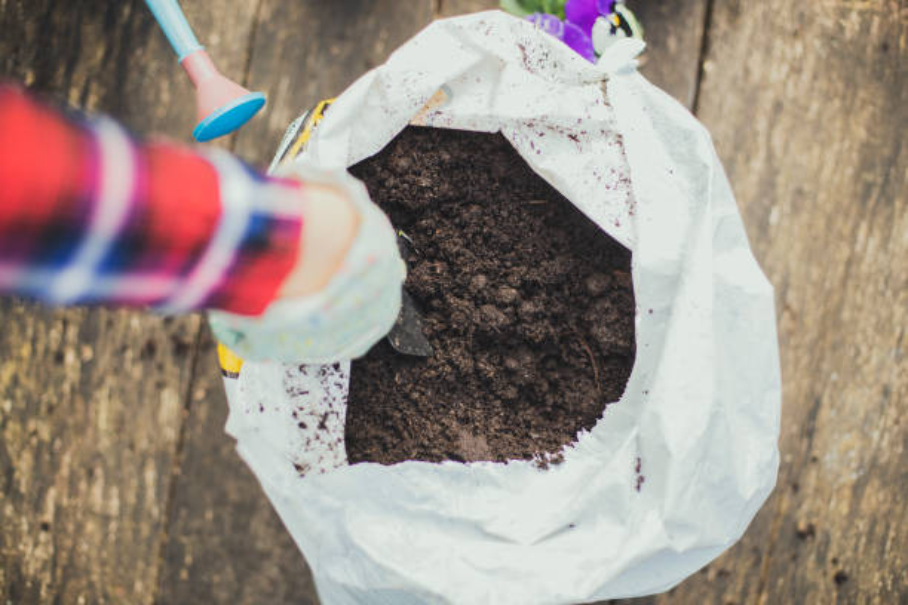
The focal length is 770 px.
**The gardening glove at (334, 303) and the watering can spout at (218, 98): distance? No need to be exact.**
325mm

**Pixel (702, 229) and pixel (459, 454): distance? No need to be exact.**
296mm

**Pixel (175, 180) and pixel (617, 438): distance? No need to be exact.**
462mm

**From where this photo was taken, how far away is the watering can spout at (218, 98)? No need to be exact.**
714mm

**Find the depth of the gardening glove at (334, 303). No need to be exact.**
491mm

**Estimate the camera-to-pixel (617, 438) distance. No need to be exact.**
713mm

